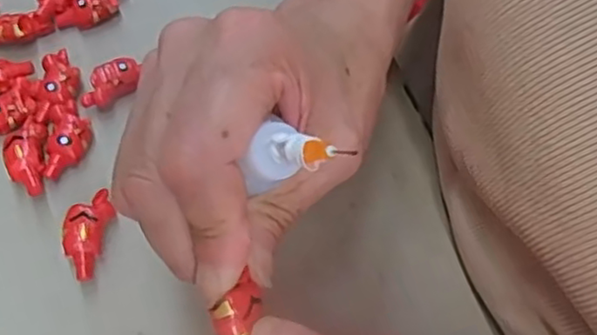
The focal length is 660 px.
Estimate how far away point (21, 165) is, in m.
0.289
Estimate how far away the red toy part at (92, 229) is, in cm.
28.3
